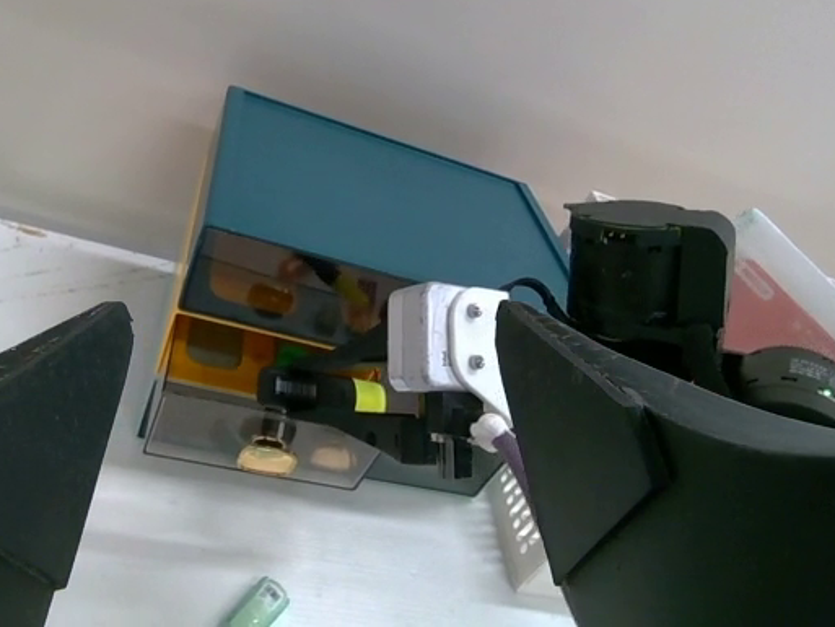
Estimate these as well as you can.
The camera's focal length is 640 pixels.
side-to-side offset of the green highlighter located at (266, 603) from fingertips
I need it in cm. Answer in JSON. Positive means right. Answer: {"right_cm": -4.2}
